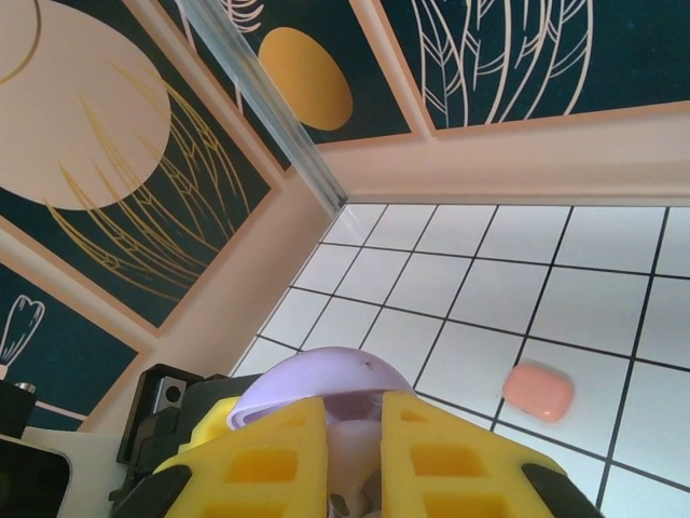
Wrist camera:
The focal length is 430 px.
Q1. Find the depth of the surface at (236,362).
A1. about 68 cm

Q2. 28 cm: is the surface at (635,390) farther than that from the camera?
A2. yes

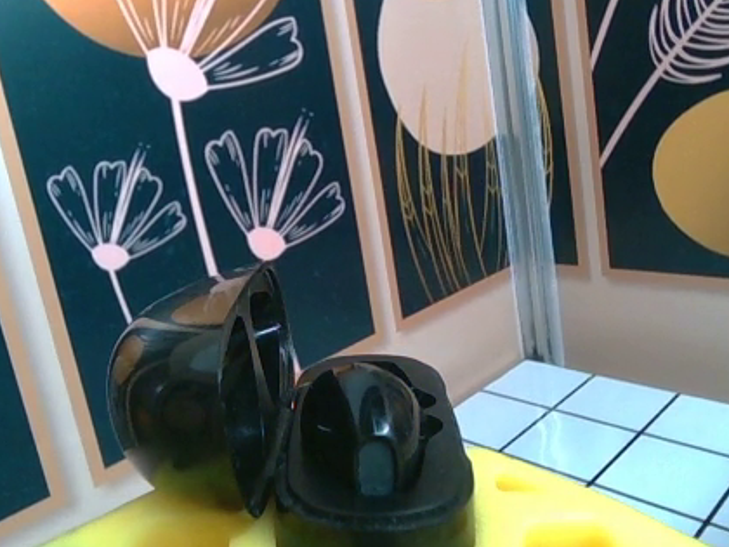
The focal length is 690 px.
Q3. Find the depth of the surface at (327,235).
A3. about 69 cm

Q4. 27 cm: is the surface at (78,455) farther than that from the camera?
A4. yes

